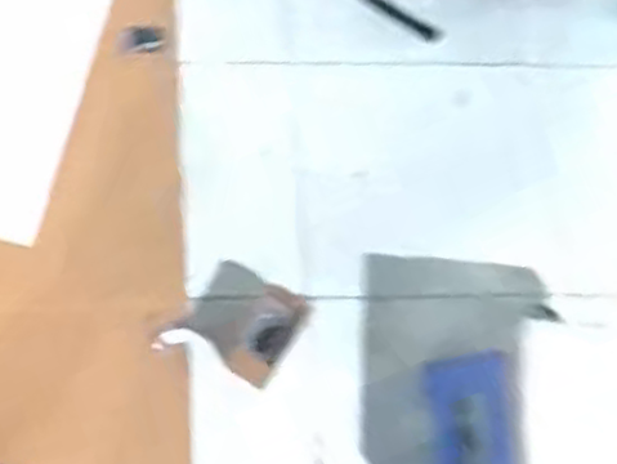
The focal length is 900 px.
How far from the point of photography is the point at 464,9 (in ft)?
4.810

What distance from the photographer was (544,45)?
147.2 centimetres

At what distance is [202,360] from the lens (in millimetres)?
1252

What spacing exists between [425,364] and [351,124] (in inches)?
15.04

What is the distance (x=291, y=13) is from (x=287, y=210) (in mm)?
339

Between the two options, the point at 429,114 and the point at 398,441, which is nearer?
the point at 398,441

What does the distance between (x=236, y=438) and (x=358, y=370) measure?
0.639 feet

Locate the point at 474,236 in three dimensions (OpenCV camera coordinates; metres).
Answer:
(0.246, 0.005, 1.387)

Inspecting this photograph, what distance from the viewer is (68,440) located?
1188mm

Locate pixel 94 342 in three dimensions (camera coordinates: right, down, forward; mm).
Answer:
(-294, 152, 1221)

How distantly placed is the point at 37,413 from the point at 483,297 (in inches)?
24.92

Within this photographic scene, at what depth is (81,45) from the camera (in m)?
1.365

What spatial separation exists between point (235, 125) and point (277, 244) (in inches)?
7.89

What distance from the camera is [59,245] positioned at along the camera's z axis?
1.259 meters

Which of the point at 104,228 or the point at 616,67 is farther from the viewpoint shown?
the point at 616,67

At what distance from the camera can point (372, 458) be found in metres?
1.246

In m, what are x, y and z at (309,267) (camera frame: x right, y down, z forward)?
(0.001, 0.051, 1.322)

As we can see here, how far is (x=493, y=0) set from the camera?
4.803 feet

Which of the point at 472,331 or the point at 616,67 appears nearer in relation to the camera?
the point at 472,331

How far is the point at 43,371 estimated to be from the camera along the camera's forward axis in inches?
47.67

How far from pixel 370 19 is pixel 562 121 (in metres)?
0.339
